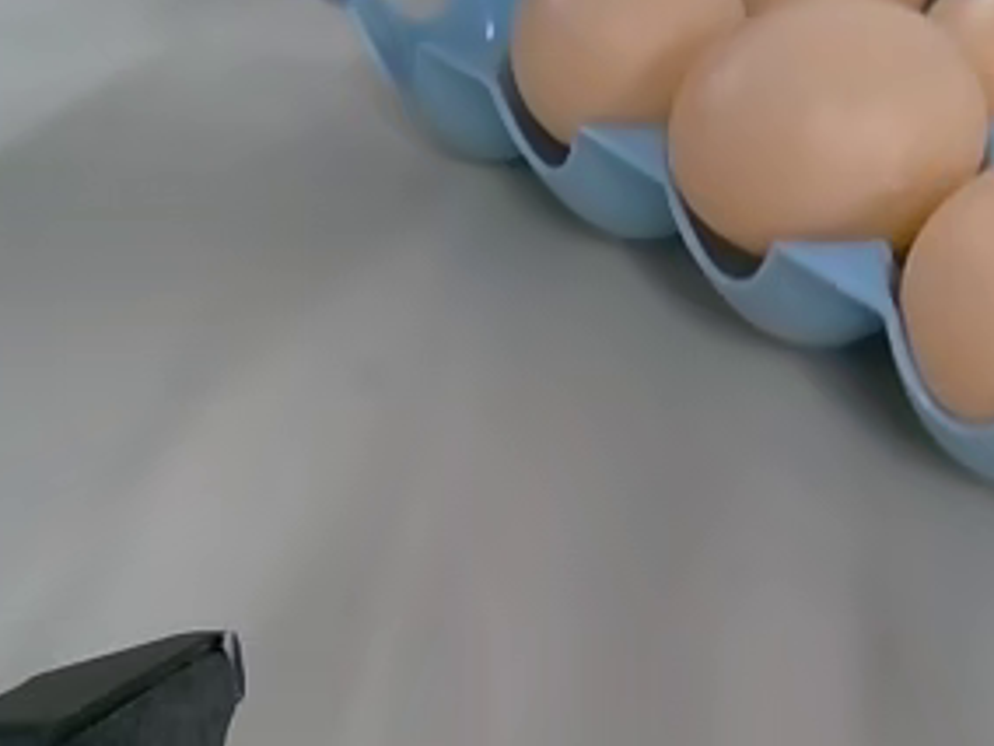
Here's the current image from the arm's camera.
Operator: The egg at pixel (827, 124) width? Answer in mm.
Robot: 51 mm
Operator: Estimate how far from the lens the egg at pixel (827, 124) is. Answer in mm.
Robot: 215 mm
